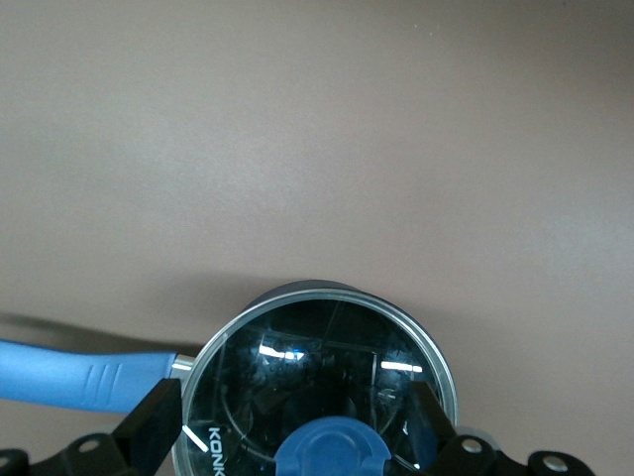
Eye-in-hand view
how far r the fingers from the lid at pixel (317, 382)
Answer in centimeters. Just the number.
5.1
